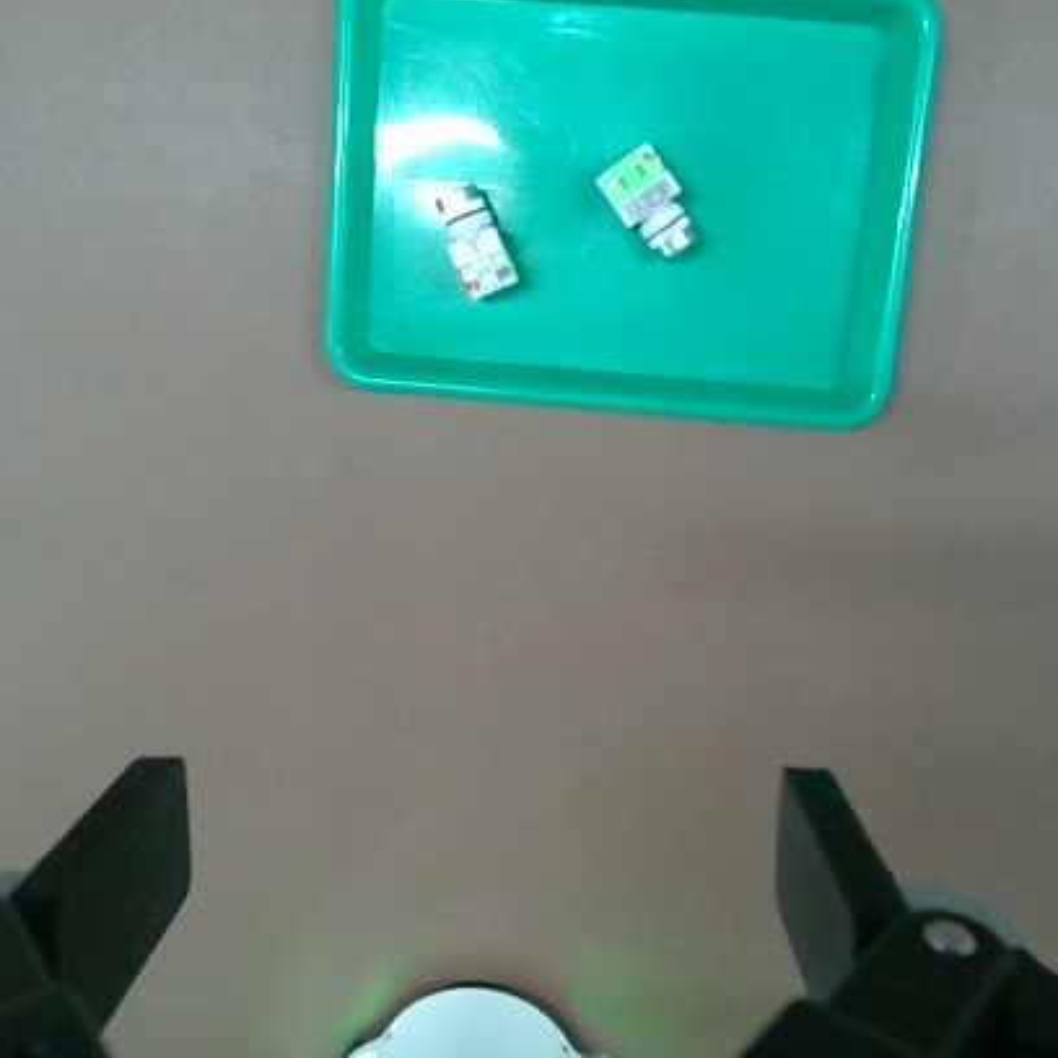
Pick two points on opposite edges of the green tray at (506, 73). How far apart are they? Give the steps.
Actual span ≈ 33.5 cm
Edges: (334, 159), (913, 207)
Span in pixels = √((913 − 334)² + (207 − 159)²) = 581 px
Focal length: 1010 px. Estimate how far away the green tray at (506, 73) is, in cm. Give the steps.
Distance from the camera = focal length × actual span / span in pixels = 1010 × 33.5 / 581 = 58.2 cm
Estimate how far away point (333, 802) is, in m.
0.690
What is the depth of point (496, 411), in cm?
63.0
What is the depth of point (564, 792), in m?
0.679
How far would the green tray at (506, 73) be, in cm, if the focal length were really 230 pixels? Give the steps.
Distance from the camera = focal length × actual span / span in pixels = 230 × 33.5 / 581 = 13.3 cm
